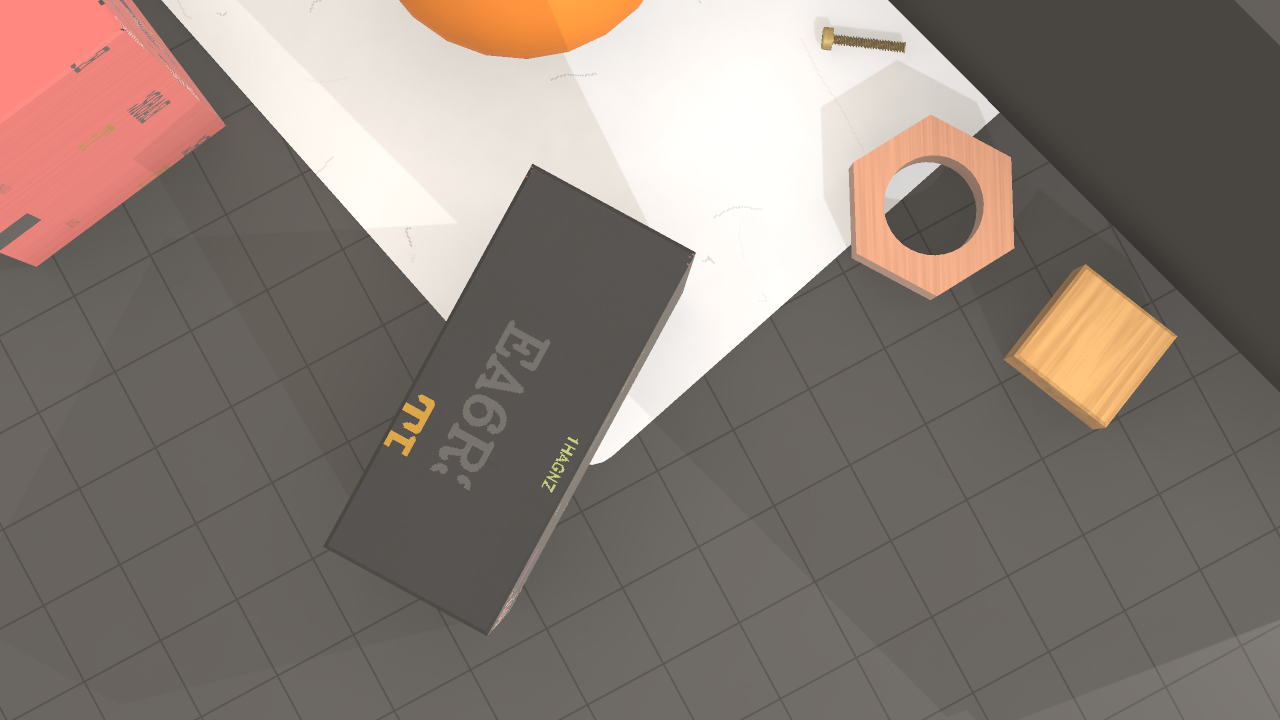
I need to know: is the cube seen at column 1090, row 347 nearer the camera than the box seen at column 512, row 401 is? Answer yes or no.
no
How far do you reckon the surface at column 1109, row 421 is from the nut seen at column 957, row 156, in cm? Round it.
7
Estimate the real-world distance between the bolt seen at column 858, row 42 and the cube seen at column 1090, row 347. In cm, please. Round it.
10
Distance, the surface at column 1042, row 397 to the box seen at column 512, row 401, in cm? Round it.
21
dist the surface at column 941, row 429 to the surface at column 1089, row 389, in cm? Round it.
4
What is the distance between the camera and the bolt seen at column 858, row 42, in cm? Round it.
100
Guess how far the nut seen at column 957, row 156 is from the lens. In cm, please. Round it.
98
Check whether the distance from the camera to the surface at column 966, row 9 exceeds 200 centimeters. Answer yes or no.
no
